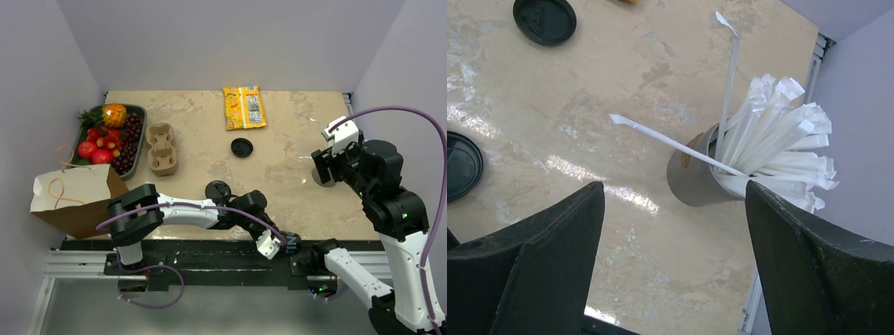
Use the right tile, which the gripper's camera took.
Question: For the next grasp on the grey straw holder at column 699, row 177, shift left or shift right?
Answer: From what I can see, right.

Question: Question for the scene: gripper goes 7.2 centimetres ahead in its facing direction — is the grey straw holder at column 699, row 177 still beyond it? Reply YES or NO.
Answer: YES.

